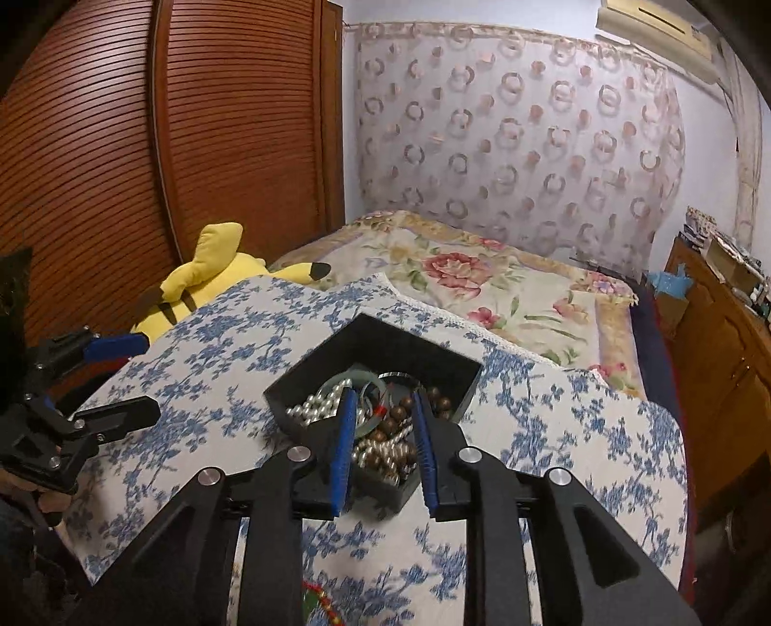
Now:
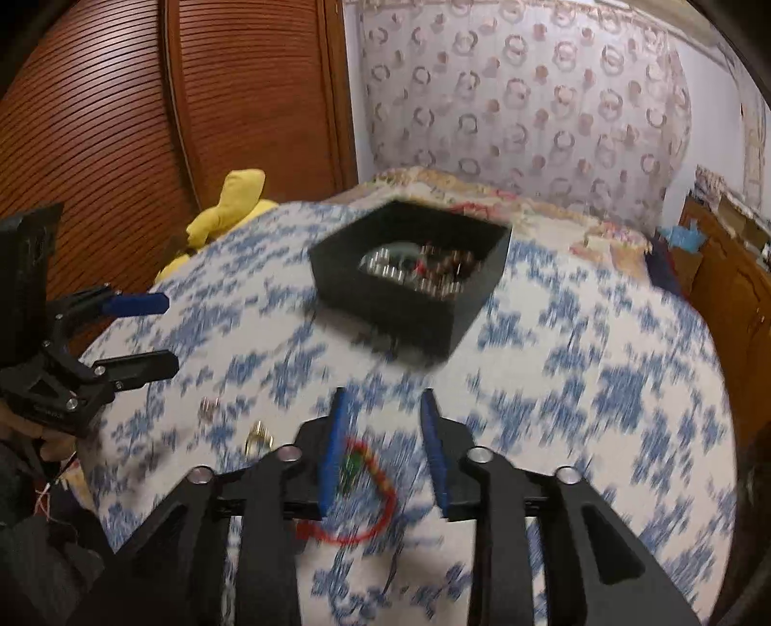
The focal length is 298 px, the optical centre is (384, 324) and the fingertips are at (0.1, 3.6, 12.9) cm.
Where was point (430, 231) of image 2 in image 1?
[395, 357]
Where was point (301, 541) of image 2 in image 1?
out of view
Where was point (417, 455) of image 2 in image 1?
[363, 597]
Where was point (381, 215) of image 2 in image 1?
[343, 338]
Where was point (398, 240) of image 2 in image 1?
[361, 363]
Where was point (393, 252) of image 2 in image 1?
[356, 378]
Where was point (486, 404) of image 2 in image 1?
[430, 557]
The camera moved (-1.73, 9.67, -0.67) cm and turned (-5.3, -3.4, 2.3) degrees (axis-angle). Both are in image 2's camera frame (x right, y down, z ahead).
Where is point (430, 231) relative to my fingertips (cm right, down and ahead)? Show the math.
Same point in image 1: (395, 357)
Lens distortion: small
Corrected for the turn = (395, 357) rotated by (5.3, 3.4, -2.3) degrees = (413, 329)
Parallax in y = 329 - 231 = 98 px
Pixels from centre = 329 - 324 = 5 px
Depth = (focal length · move down - pixels from centre · move ahead) / parallax = (298 · 9.67 - 5 · (-0.67)) / 98 = (2881.66 - (-3.35)) / 98 = 2885.01 / 98 = 29.4 cm
Right of the camera ≈ 4.7 cm
Down from the camera ≈ -9.6 cm
From the fingertips = (right, down, depth) - fingertips = (4.7, -9.6, 29.4) - (0.1, 3.6, 12.9) = (4.6, -13.2, 16.5) cm
Between the fingers? no
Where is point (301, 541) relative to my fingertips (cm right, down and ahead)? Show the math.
Same point in image 1: out of view, so can't triangulate
Depth by eye ≈ 12.4 cm
Right of the camera ≈ -4.5 cm
Down from the camera ≈ 11.7 cm
From the fingertips = (right, down, depth) - fingertips = (-4.5, 11.7, 12.4) - (0.1, 3.6, 12.9) = (-4.6, 8.1, -0.5) cm
Between the fingers? no
